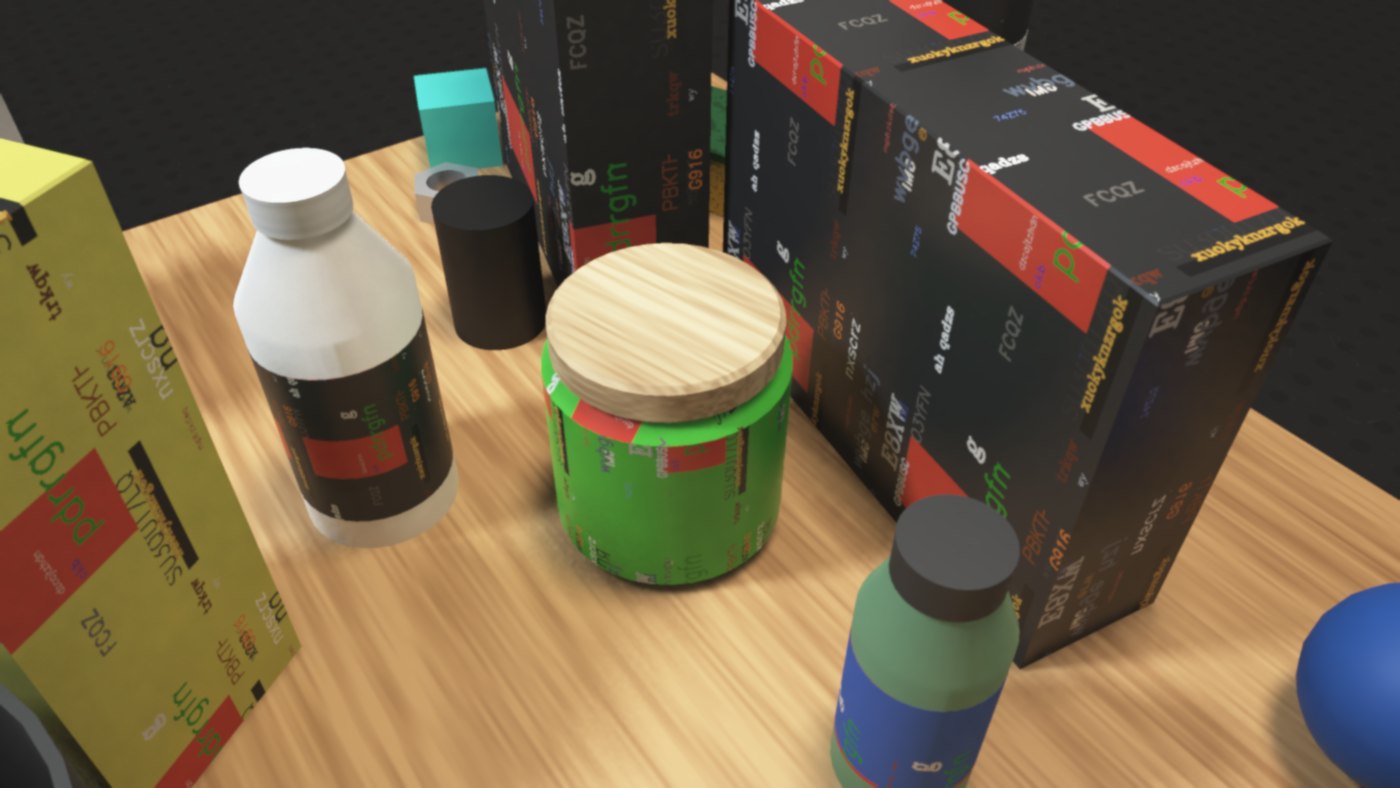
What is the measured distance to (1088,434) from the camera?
11.25 inches

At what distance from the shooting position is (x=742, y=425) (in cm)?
33.1

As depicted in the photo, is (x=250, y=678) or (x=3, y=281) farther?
(x=250, y=678)

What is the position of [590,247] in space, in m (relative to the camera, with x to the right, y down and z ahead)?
(-0.045, -0.060, 0.435)

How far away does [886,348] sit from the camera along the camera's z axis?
36.7 centimetres

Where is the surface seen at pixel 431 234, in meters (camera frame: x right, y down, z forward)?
(-0.136, -0.081, 0.538)

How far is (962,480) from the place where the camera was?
0.349 metres

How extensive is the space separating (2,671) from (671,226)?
0.913 feet

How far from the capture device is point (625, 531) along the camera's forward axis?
0.356 m

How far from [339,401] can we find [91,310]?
10.3cm

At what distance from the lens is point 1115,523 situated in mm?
316

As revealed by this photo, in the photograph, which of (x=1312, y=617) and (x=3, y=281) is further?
(x=1312, y=617)

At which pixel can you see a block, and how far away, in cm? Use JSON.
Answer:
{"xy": [459, 119], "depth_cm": 56.2}

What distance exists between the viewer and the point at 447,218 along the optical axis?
0.435m

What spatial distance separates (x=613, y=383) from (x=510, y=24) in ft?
0.730

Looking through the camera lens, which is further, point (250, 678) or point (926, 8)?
point (926, 8)

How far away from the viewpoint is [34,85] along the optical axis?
2.074m

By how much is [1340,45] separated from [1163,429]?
2422 millimetres
